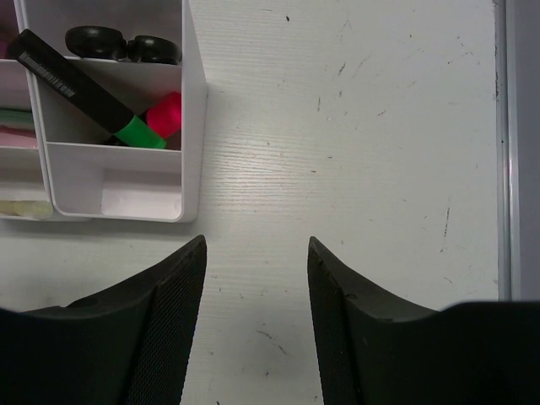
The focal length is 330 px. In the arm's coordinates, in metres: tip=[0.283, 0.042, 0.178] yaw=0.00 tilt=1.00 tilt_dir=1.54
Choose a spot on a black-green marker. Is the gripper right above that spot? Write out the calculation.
Black-green marker: at (75, 79)
Where the gripper would land: (255, 243)
Offset right in the picture ≈ -0.114 m
Offset up in the picture ≈ 0.100 m
Picture right, in the arm's axes = (cos(yaw), sin(yaw)) = (cos(0.00), sin(0.00)) = (1.000, 0.000)
Picture up, in the arm's axes = (-sin(yaw), cos(yaw)) = (0.000, 1.000)
Move = offset right × picture right + offset up × picture up = -0.114 × (1.000, 0.000) + 0.100 × (0.000, 1.000) = (-0.114, 0.100) m
Goal = tip + move = (0.283, 0.042) + (-0.114, 0.100) = (0.169, 0.142) m
Distance to move = √((-0.114)² + 0.100²) = 0.152 m
Lined up (within 0.02 m)? 0.152 ≥ 0.02, so no
